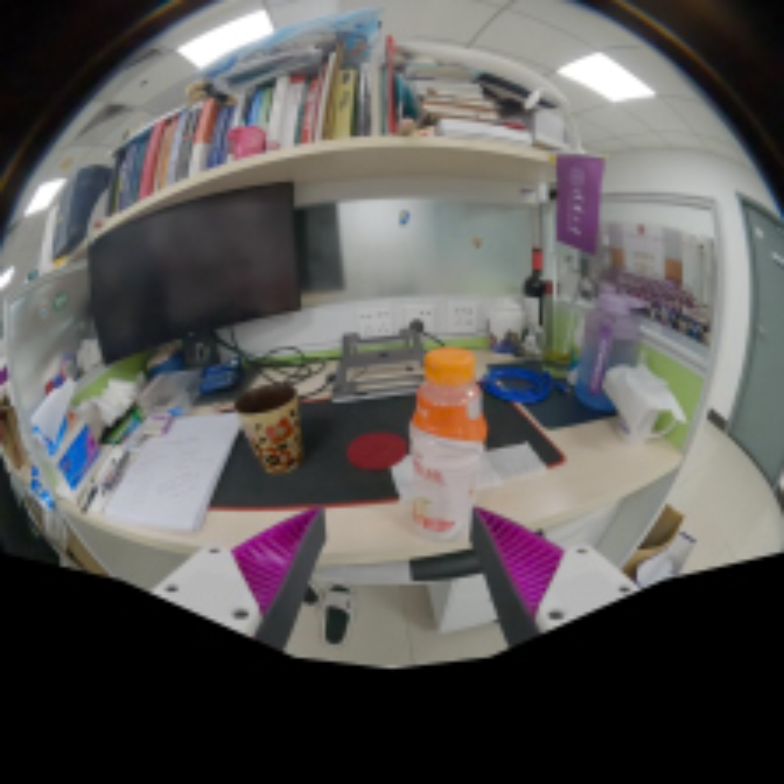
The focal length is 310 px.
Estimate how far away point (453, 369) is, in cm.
21.7
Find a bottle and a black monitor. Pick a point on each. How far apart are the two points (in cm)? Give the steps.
Bottle: pixel (446, 425), depth: about 22.6 cm
Black monitor: pixel (225, 260), depth: about 54.7 cm
Gap in the image plane: about 50.8 cm
Depth gap = 54.7 - 22.6 = 32.1 cm
Distance = sqrt(gap in the image plane^2 + depth gap^2) = sqrt(50.8^2 + 32.1^2) = 60.1 cm
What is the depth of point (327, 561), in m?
0.288
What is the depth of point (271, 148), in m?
0.424
